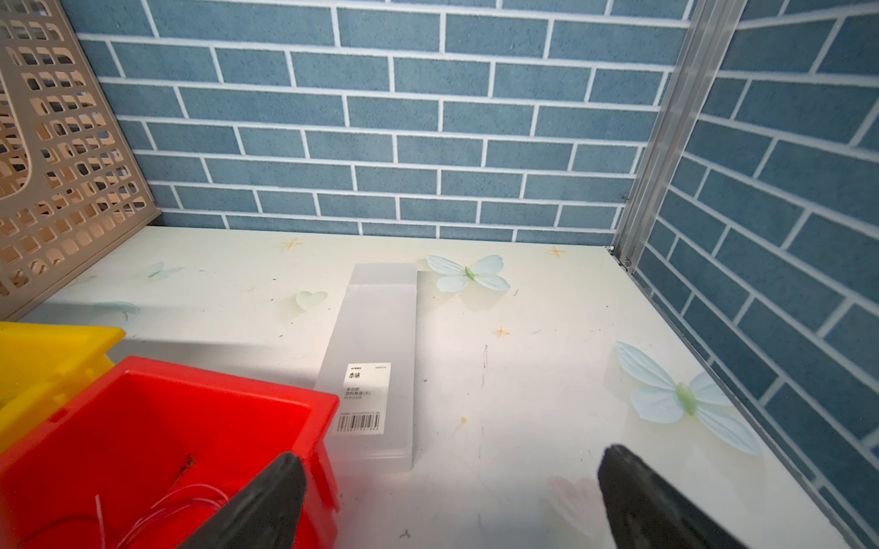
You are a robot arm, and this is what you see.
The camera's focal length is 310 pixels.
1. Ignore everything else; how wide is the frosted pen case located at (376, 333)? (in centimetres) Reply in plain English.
The frosted pen case located at (376, 333) has a width of 7 centimeters.
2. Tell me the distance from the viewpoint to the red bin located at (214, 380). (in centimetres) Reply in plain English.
In camera coordinates, the red bin located at (214, 380) has a depth of 16 centimeters.
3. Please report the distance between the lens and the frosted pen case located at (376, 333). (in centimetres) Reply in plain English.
The z-distance from the camera to the frosted pen case located at (376, 333) is 27 centimeters.
